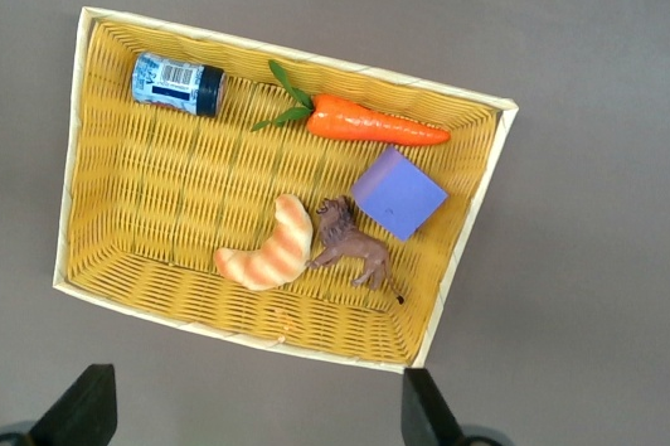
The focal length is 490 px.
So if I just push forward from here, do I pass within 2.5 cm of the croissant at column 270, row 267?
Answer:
Nope.
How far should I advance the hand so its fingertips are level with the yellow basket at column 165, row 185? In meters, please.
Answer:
Roughly 0.363 m.
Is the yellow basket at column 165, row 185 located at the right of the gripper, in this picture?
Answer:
Nope.
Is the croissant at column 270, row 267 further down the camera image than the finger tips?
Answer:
Nope.
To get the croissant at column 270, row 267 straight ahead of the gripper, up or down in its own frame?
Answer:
To aim directly at the croissant at column 270, row 267, the end effector must shift, in its own frame, down.
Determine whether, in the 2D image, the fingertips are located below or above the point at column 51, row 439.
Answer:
In the 2D image, the fingertips are above the point at column 51, row 439.
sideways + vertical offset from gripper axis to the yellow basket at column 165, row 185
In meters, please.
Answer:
Shift 0.125 m to the left and 0.034 m up.
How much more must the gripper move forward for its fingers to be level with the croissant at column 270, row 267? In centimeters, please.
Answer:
33.5 cm more.
